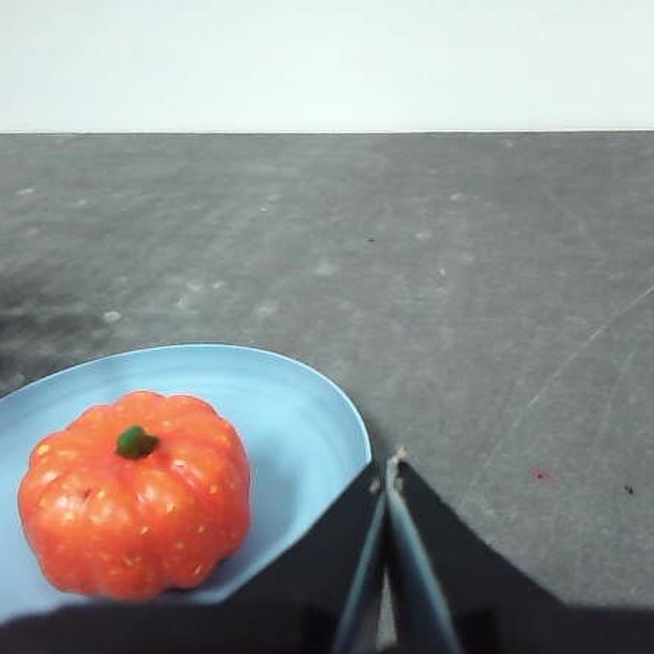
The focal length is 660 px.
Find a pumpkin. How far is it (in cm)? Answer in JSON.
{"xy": [136, 493], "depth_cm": 22.0}
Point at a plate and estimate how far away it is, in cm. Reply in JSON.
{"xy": [296, 411], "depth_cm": 32.5}
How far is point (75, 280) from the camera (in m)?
0.479
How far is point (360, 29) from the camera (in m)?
0.698
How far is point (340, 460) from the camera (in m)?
0.295
